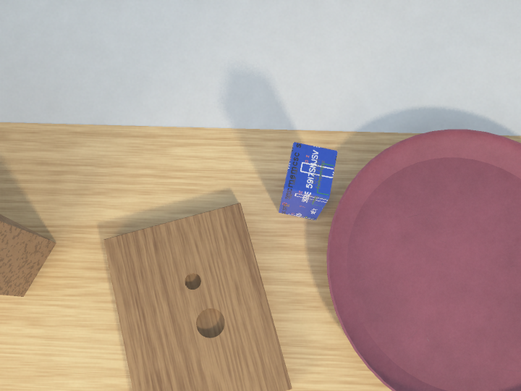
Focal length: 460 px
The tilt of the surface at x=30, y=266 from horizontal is 90 degrees.
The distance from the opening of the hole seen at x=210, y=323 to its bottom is 0.006 meters.
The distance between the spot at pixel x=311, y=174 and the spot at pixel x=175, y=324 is 0.142 meters.
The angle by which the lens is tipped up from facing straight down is 15 degrees.
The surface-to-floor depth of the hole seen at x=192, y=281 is 0.005 meters.
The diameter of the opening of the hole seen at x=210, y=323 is 0.020 meters.
